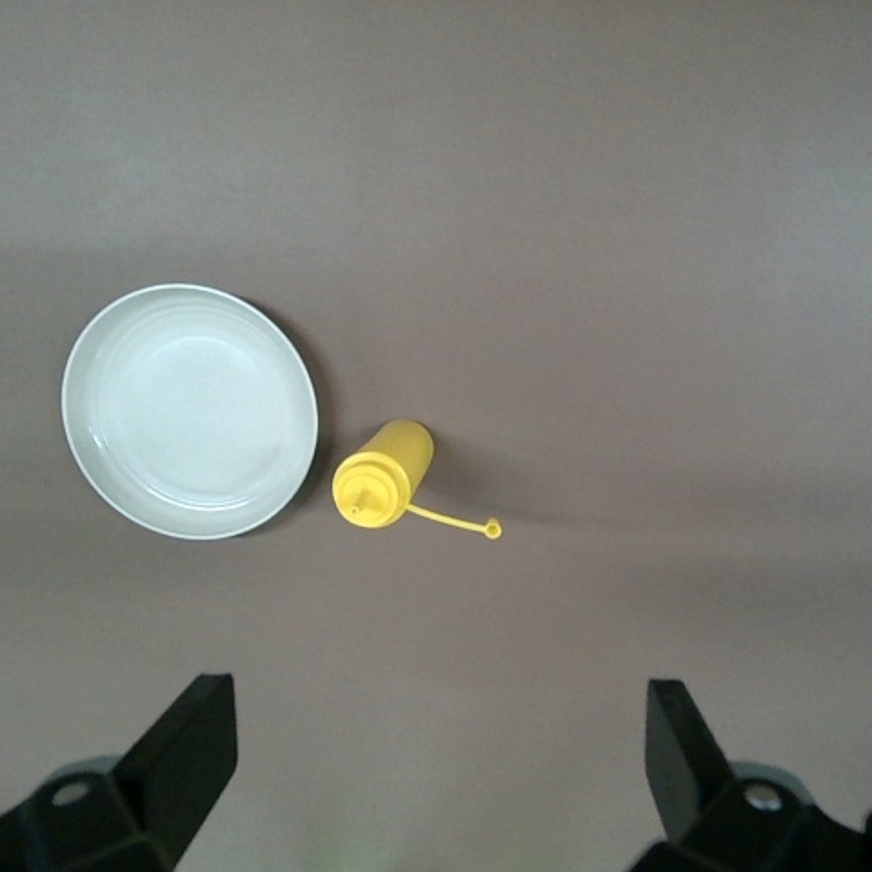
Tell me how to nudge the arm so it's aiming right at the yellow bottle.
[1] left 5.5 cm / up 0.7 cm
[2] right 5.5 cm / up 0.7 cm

[1] left 5.5 cm / up 0.7 cm

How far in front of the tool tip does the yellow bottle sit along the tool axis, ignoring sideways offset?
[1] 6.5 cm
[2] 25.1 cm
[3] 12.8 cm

[2] 25.1 cm

